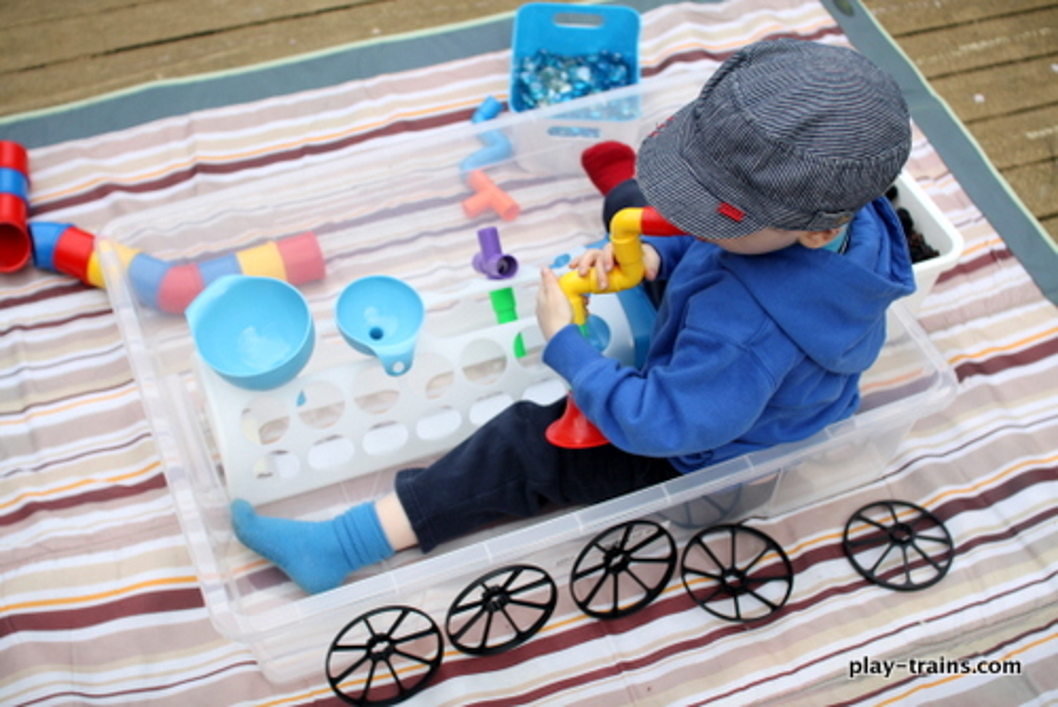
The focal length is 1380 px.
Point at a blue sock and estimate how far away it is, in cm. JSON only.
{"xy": [314, 545], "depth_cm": 133.4}
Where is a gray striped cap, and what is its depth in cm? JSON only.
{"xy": [777, 142], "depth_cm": 101.2}
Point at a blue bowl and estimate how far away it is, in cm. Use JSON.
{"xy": [252, 331], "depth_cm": 138.1}
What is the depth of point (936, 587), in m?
1.38
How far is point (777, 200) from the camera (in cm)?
104.2
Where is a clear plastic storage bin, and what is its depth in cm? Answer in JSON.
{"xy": [443, 373], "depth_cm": 146.2}
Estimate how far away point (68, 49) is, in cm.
173.3
